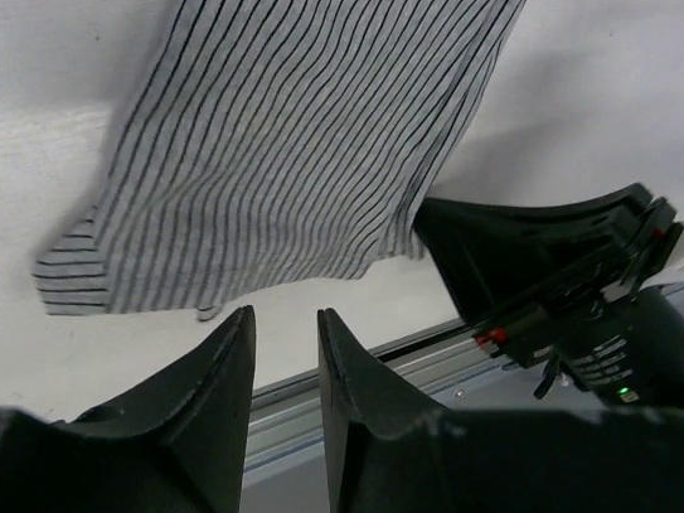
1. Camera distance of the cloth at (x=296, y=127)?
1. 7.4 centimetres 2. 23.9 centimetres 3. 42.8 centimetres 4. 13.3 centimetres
2
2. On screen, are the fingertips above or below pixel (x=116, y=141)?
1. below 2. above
1
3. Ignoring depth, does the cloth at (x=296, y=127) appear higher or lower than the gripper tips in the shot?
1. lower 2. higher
2
